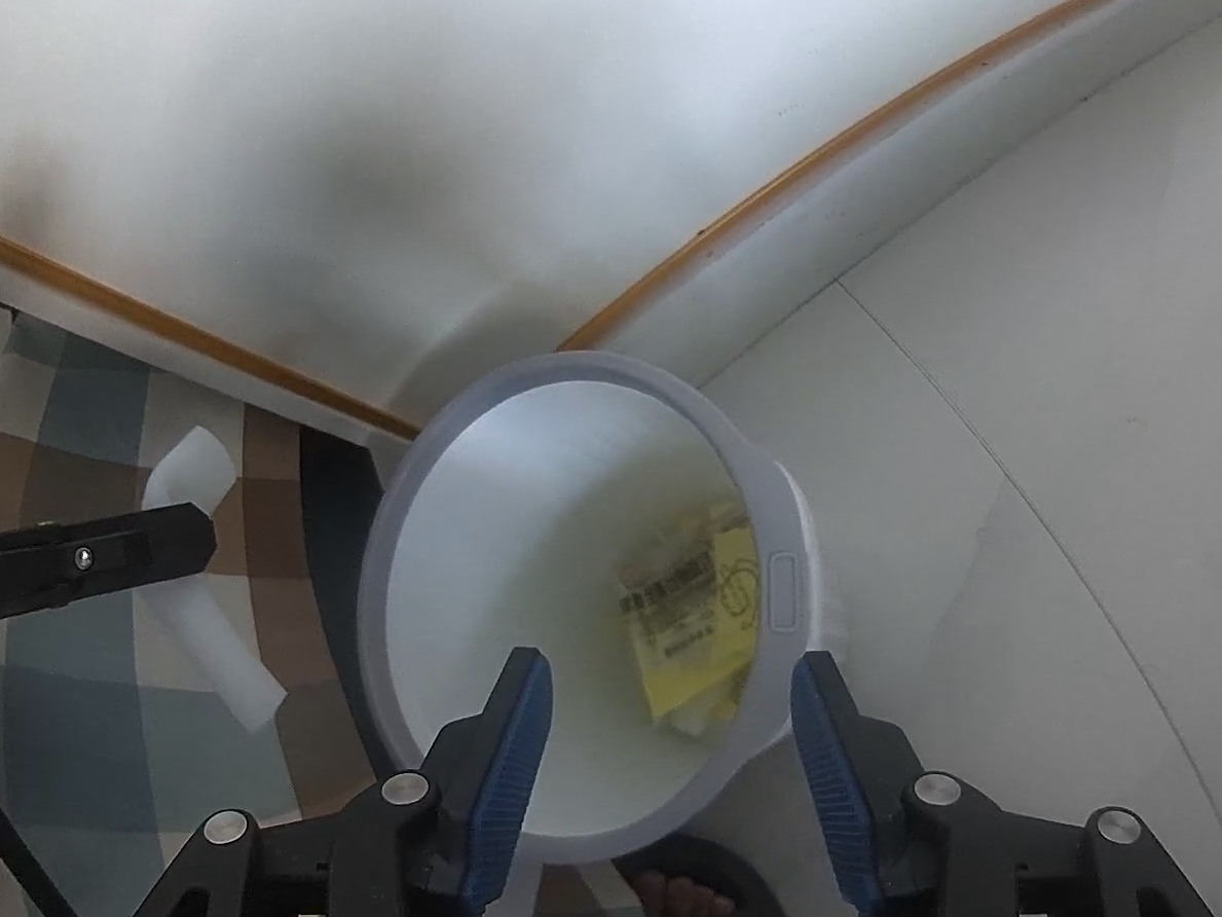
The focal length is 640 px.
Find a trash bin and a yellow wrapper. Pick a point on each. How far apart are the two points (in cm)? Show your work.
Trash bin: pixel (592, 600), depth ≈ 40.9 cm
Yellow wrapper: pixel (695, 621), depth ≈ 38.4 cm
Difference across the image ≈ 6.7 cm
Depth difference = 40.9 − 38.4 = 2.5 cm
Total distance = √(difference across the image² + depth difference²) = √(6.7² + 2.5²) = 7.2 cm
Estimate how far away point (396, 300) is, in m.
0.293
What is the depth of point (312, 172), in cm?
21.2
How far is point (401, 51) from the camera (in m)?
0.188
